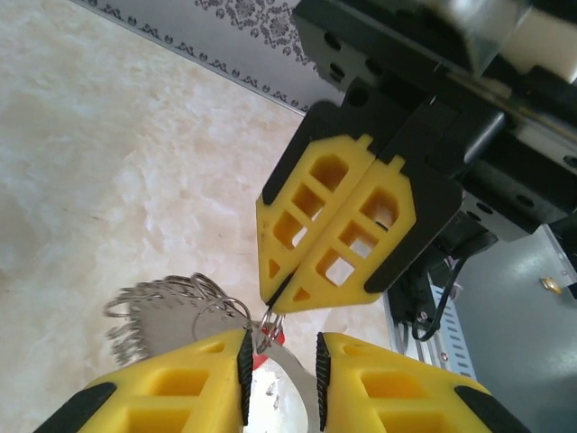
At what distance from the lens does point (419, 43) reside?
96mm

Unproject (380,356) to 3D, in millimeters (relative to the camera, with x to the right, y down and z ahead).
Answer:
(21, 29, 76)

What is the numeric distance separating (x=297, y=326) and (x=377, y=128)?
10.73 inches

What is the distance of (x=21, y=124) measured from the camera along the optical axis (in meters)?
0.321

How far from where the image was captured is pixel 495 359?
1.500ft

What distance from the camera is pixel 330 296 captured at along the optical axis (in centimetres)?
11.1

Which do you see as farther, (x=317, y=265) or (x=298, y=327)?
(x=298, y=327)

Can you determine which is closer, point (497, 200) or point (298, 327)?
point (497, 200)

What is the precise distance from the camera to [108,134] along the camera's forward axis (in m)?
0.363

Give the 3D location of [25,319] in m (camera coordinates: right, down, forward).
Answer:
(-0.175, 0.068, 0.238)

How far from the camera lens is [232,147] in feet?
1.465

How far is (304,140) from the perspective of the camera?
10.9 cm

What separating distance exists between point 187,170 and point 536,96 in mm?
343

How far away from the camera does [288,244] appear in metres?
0.120

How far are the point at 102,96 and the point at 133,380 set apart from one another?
40.1 centimetres

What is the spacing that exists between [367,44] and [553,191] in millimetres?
70

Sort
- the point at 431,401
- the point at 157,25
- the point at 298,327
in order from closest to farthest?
the point at 431,401, the point at 298,327, the point at 157,25
